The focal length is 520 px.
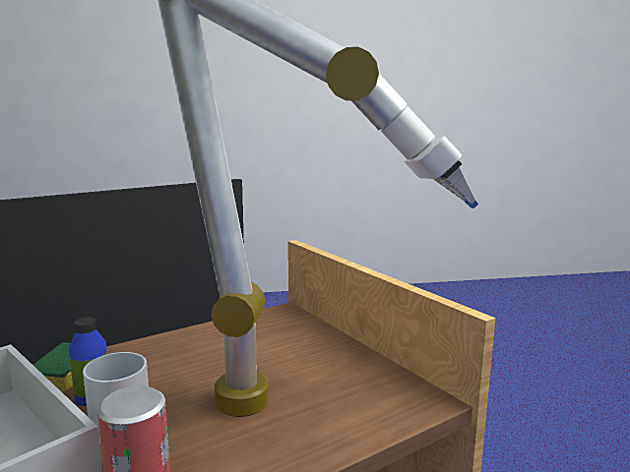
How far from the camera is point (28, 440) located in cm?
67.2

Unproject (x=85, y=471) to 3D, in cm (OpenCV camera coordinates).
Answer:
(-26.5, 27.2, 58.5)

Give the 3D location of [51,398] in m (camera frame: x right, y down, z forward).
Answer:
(-0.344, 0.212, 0.658)

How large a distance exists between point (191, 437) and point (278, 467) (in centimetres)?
13.3

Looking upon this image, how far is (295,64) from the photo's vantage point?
24.79 inches

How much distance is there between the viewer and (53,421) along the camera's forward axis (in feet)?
2.197

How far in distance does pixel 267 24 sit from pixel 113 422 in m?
0.485

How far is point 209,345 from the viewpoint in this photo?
0.954 m

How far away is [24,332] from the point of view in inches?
43.34

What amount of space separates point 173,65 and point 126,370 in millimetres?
429

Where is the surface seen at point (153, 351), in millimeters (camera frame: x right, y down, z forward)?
(-295, 210, 927)

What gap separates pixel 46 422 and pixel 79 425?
0.419 ft

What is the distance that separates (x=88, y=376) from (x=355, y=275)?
486 mm

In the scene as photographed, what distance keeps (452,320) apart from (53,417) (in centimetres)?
57.4

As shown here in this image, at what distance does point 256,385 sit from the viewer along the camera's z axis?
755 mm

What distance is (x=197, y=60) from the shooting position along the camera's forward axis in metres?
0.642

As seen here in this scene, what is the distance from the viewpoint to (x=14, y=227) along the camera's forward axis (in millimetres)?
1047

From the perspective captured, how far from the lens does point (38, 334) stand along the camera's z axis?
112.0cm
